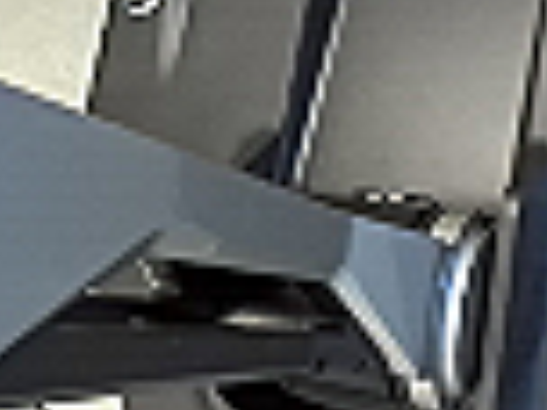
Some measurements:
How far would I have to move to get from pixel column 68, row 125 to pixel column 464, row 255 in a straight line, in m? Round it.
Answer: Approximately 0.23 m.
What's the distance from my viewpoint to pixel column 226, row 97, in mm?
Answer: 555 mm from the camera.
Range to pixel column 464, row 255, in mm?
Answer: About 340 mm.
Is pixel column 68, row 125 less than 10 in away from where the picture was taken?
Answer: Yes.
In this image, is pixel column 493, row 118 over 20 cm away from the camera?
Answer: Yes.
